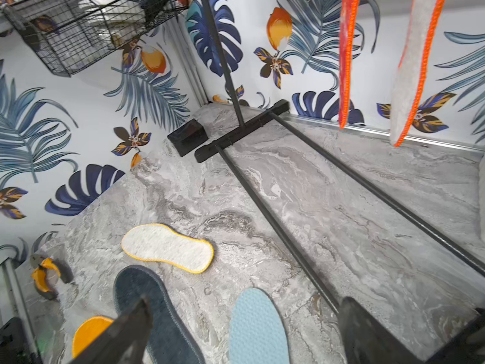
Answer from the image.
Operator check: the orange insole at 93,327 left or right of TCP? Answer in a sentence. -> With respect to the fingers, the orange insole at 93,327 is located on the left.
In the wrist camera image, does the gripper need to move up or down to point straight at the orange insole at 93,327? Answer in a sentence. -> Seen from the hand camera, aiming at the orange insole at 93,327 calls for a shift down.
